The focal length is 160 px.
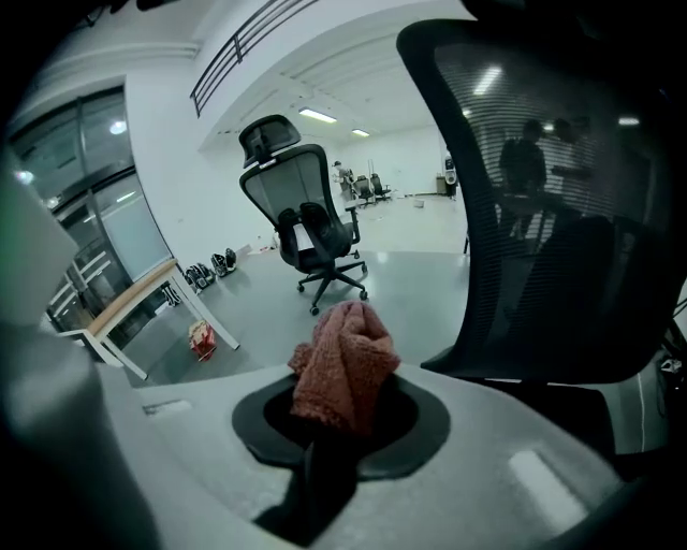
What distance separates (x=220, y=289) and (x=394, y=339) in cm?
233.2

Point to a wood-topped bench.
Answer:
[128, 299]

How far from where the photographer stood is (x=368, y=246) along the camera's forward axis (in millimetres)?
2506

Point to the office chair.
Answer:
(558, 204)

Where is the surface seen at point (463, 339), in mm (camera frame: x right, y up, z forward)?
(140, -73, 163)

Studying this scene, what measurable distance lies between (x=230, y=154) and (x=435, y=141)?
6.02 metres

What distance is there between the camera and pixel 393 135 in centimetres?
444.4

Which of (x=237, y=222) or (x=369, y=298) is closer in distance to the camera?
(x=369, y=298)

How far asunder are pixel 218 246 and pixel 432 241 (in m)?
3.81

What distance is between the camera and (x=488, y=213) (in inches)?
4.53

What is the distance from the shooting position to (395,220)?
3421mm

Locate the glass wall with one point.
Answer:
[103,221]

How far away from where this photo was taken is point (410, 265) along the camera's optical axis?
142.9cm

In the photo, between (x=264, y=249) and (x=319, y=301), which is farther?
(x=264, y=249)

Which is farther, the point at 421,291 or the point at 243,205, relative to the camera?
the point at 243,205

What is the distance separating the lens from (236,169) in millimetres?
2704

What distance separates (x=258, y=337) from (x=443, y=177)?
6.51 meters

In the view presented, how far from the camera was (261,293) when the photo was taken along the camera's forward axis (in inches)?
63.15

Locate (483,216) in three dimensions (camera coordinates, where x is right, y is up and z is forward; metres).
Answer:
(0.127, 0.057, 0.118)

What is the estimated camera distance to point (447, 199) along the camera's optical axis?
14.717ft
